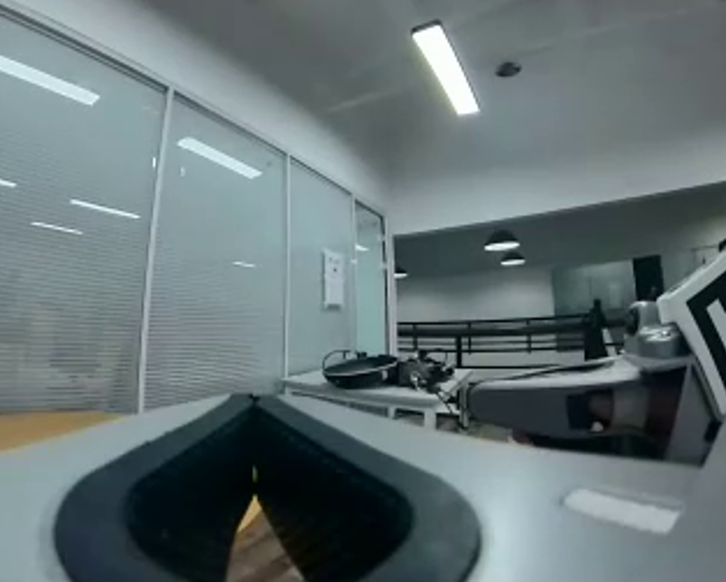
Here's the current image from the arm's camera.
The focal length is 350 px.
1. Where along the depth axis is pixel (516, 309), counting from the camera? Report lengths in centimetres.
Its depth is about 828.5 centimetres.
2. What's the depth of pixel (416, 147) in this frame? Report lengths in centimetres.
Around 447.7 centimetres.
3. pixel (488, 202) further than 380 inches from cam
no
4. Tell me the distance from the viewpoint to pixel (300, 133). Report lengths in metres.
I'd say 2.673 metres.
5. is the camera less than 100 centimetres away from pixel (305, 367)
no
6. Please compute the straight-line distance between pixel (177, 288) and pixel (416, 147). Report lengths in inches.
151.1 inches
